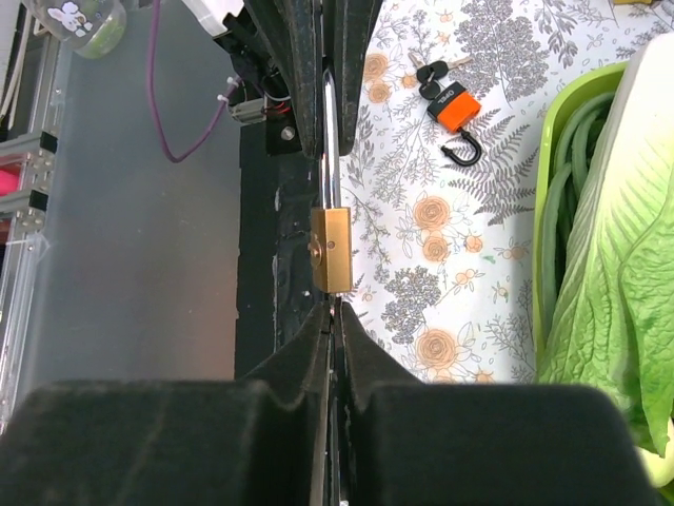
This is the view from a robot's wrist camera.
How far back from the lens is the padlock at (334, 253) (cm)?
12.7
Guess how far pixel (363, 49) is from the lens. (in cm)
11.9
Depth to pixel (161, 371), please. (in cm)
53.4
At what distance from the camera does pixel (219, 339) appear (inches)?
20.2
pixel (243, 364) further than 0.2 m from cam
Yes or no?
Yes
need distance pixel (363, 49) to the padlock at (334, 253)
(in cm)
6.0
